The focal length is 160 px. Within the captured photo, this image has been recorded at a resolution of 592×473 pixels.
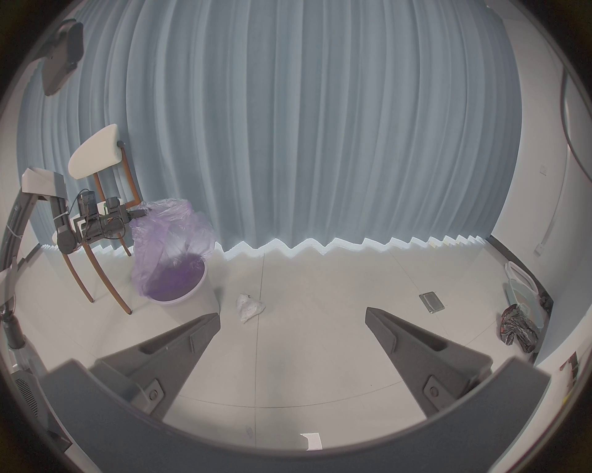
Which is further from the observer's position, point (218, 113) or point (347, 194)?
point (347, 194)

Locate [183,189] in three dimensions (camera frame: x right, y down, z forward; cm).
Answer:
(-55.3, -24.2, 67.8)

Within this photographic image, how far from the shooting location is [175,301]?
1.149 ft

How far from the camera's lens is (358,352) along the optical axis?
45.5 centimetres

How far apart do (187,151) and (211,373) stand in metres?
0.922

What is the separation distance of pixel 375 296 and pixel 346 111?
809 millimetres

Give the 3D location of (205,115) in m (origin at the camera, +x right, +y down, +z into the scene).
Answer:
(-0.367, -0.501, 0.501)

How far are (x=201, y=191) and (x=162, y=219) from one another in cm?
47.6

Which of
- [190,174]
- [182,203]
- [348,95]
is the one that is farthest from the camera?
[190,174]

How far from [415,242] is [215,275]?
129.9 centimetres

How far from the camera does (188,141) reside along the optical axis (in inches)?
23.66

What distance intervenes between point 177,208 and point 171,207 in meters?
0.017

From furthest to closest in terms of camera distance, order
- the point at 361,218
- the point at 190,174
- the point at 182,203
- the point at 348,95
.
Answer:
the point at 361,218, the point at 190,174, the point at 348,95, the point at 182,203

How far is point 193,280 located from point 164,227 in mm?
281

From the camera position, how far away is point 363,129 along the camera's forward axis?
1.954ft

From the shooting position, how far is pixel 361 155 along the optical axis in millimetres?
664

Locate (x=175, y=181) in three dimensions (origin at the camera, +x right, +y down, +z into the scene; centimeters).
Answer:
(-57.2, -26.8, 63.0)

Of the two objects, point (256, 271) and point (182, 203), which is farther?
point (256, 271)

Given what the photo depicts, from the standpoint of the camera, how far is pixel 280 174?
0.714m

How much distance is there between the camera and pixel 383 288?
68.3 cm

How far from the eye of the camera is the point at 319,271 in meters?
0.787

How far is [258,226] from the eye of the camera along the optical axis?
82.4 cm

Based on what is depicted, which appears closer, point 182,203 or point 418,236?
point 182,203
